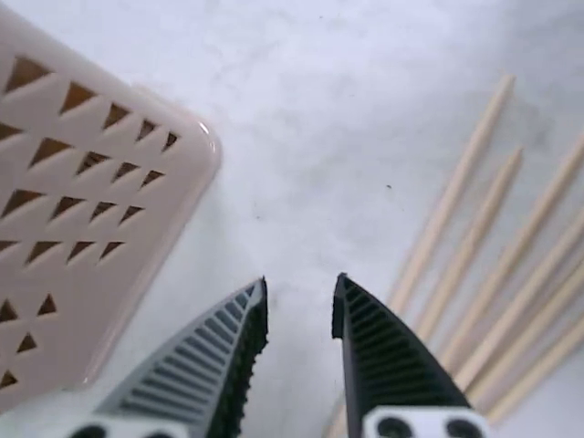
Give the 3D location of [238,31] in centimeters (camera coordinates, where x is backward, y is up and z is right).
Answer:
(-19.1, 8.8, -2.5)

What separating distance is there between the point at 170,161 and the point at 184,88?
0.166 feet

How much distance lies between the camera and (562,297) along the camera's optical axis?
0.14m

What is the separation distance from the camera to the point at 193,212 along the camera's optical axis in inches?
7.52

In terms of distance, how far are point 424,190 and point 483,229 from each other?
0.03 m

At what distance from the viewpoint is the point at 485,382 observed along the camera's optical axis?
149 mm

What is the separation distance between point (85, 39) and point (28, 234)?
0.14 m

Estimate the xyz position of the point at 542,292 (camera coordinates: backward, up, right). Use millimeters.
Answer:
(-146, -25, 88)

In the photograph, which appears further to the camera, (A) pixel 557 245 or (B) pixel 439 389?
(A) pixel 557 245

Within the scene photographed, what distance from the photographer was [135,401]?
0.08m

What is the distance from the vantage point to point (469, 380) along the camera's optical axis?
5.95 inches

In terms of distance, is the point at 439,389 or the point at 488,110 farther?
the point at 488,110

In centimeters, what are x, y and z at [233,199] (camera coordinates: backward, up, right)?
(-18.6, 1.0, -2.7)

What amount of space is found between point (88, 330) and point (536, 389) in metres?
0.18

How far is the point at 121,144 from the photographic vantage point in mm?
139

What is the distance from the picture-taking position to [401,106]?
0.17m

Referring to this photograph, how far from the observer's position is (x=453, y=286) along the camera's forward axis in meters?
0.15

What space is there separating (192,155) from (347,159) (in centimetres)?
6.7

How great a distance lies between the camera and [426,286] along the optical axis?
158 millimetres

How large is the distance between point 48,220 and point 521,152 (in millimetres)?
163

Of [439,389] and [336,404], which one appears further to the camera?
[336,404]
